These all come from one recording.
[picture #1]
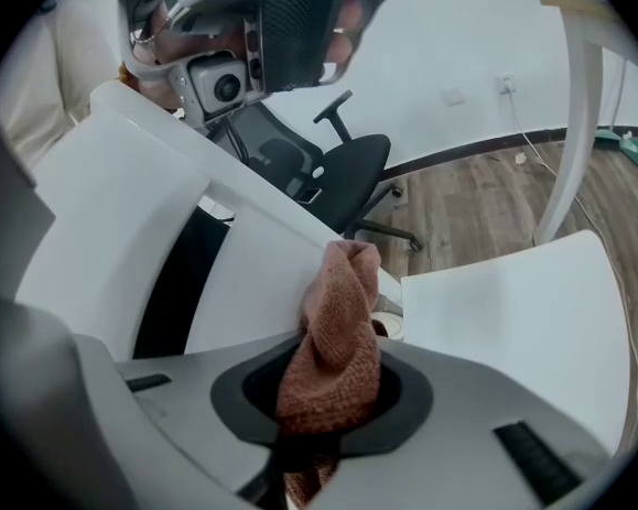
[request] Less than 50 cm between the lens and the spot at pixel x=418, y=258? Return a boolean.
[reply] false
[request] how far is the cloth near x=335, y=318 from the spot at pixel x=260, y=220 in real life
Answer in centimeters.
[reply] approximately 8.3 cm
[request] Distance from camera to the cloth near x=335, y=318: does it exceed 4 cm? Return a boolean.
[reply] true
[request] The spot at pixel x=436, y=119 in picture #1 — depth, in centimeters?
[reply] approximately 59.4 cm
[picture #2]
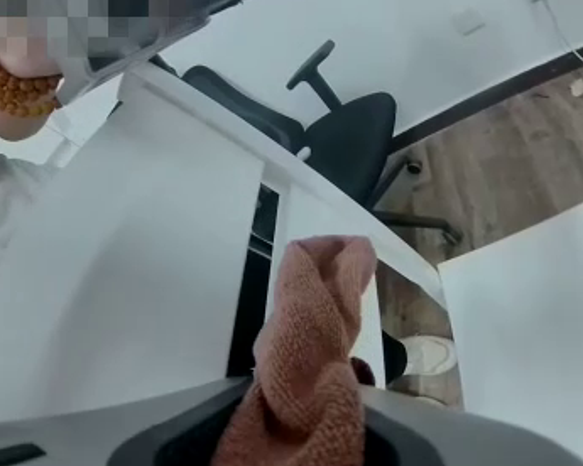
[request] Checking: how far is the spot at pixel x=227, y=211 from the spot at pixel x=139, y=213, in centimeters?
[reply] approximately 4.9 cm
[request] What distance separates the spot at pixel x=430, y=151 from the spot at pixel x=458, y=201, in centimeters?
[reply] approximately 32.3 cm
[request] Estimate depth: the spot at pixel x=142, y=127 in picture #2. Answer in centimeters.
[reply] approximately 13.0 cm
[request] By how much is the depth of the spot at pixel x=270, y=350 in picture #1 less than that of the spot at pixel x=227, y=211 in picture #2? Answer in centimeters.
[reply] 6.7 cm
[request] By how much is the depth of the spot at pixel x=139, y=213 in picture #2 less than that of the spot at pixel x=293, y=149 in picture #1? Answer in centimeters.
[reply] 71.2 cm
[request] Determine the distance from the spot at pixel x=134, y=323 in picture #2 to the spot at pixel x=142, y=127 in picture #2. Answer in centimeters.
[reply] approximately 10.7 cm
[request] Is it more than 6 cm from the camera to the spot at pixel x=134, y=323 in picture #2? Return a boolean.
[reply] true
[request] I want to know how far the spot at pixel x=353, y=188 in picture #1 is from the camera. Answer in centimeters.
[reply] approximately 53.1 cm
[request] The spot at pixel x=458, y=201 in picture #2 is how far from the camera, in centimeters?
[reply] approximately 85.8 cm
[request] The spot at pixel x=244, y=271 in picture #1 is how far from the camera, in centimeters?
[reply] approximately 10.1 cm
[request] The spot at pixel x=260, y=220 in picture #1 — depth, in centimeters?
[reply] approximately 11.7 cm
